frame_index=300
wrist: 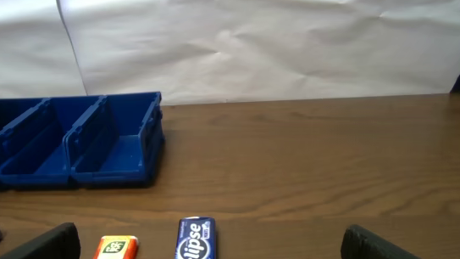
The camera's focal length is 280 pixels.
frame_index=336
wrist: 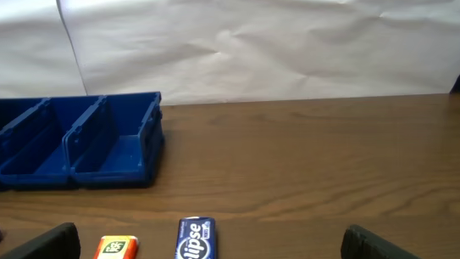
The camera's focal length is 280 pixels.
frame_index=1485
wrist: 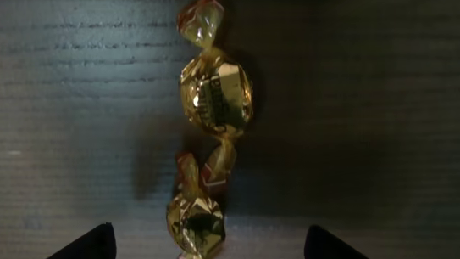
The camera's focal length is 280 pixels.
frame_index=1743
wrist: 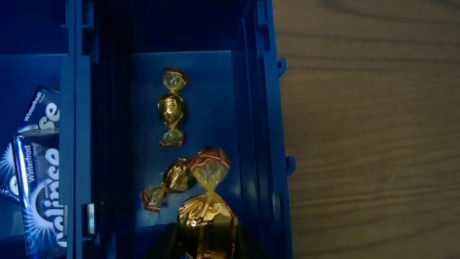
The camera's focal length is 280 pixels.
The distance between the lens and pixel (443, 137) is 9.9 inches.
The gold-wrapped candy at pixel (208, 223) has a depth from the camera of 3.5 inches.
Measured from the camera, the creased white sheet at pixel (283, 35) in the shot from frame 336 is 21.3 inches away.
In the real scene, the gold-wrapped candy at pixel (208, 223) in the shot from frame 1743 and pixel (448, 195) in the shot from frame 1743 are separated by 9.7 inches, point to point.
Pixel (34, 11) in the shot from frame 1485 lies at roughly 3.3 inches from the camera.
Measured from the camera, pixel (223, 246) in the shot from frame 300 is 11.4 inches away.
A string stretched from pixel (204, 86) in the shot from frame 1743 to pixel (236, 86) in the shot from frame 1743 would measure 1.0 inches.
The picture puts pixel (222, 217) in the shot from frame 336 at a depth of 12.8 inches.
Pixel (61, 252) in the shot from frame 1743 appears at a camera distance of 6.1 inches.
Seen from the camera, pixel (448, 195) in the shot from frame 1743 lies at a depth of 9.5 inches.
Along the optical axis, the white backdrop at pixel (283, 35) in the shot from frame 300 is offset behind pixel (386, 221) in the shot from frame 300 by 8.8 inches.
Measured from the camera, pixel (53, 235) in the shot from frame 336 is 3.1 inches away.
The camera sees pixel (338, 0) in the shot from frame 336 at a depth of 20.3 inches.
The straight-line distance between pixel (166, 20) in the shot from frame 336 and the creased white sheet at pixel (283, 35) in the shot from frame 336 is 8.7 inches.
